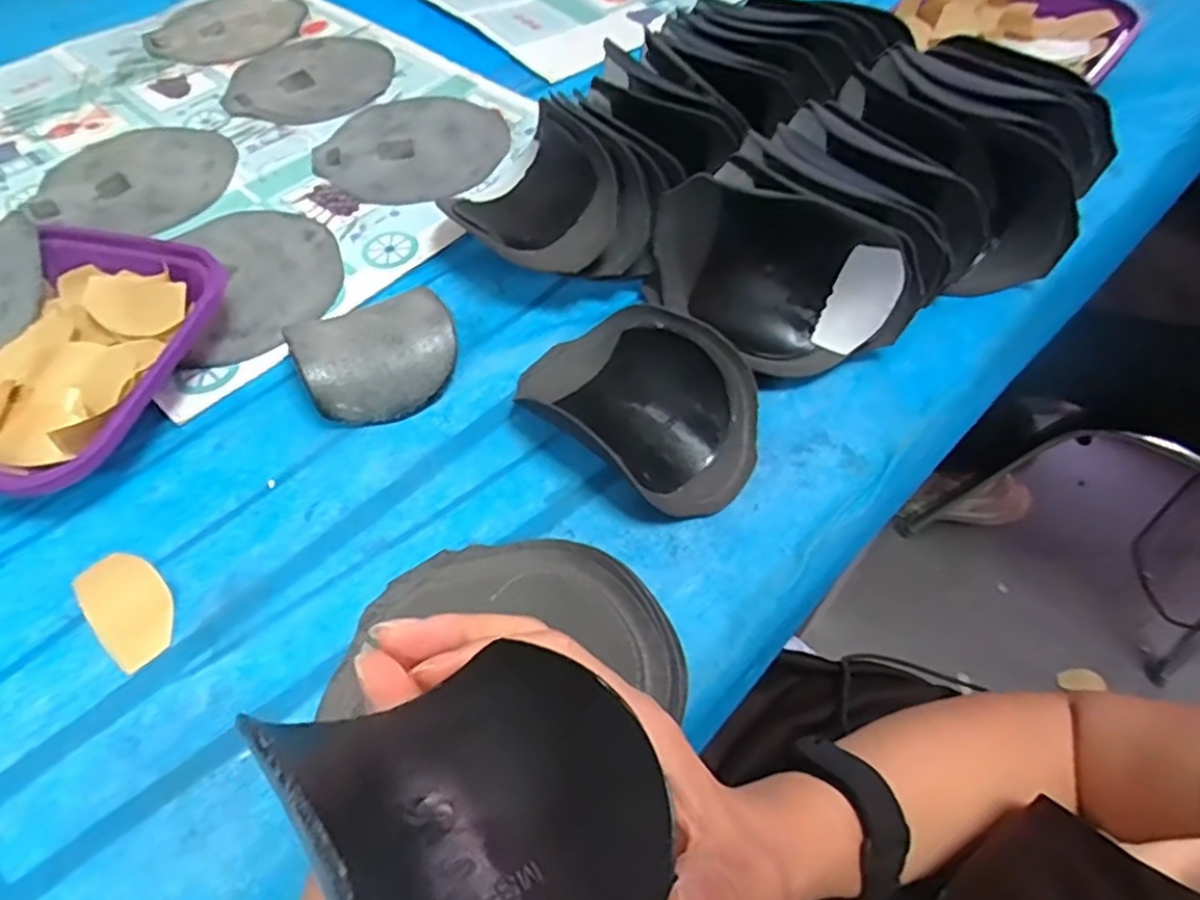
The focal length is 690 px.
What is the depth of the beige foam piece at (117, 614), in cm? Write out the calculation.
Edges: (97, 561), (160, 654)
Actual span ≈ 5.7 cm
Span in pixels = √((160 - 97)² + (654 - 561)²) = 112 px
Depth = focal length · actual span / span in pixels = 690 · 5.7 / 112 = 35.1 cm
